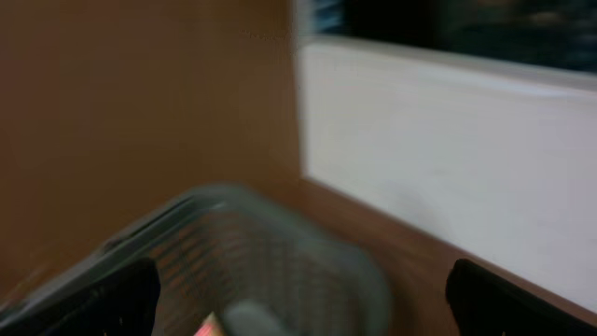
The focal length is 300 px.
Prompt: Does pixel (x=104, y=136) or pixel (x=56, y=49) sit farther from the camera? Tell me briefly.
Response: Pixel (x=104, y=136), I'd say.

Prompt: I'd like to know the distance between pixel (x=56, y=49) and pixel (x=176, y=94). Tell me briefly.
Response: It comes to 17.2 cm.

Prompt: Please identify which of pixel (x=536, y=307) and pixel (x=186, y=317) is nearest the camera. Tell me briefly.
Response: Pretty sure it's pixel (x=536, y=307).

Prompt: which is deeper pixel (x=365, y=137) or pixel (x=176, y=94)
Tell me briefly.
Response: It would be pixel (x=365, y=137).

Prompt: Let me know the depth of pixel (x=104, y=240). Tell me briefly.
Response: Pixel (x=104, y=240) sits about 51.3 cm away.

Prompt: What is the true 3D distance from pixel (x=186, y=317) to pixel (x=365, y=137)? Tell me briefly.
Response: About 48.8 cm apart.

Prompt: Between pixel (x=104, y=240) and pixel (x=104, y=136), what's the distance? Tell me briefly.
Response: About 18.1 cm apart.

